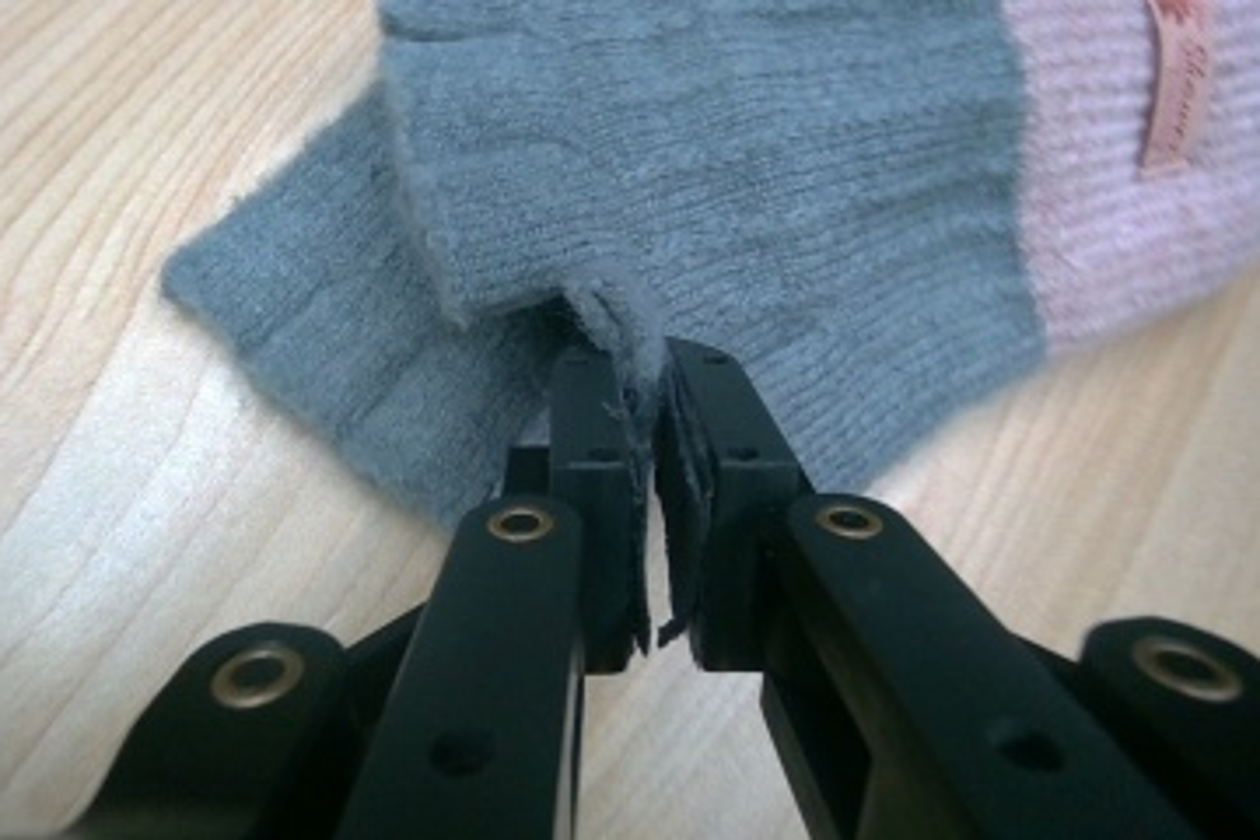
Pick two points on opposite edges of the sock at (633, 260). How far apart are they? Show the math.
Physical size ≈ 20.9 cm
Opposite edges: (173, 260), (1247, 260)
Size in the image = 1247 − 173 = 1074 px
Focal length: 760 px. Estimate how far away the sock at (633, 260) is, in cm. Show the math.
Distance from the camera = focal length × physical size / size in the image = 760 × 20.9 / 1074 = 14.8 cm
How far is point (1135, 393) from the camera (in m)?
0.149
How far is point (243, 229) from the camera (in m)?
0.128
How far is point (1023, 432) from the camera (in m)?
0.144
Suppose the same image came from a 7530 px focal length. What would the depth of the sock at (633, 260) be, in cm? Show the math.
Distance from the camera = focal length × physical size / size in the image = 7530 × 20.9 / 1074 = 146.5 cm
